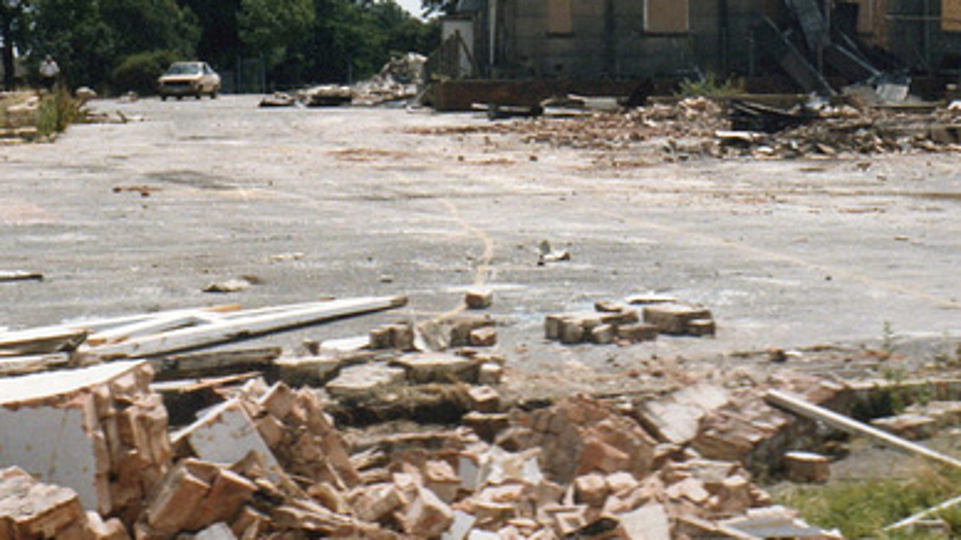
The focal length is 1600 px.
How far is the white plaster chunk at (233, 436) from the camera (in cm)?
554.7
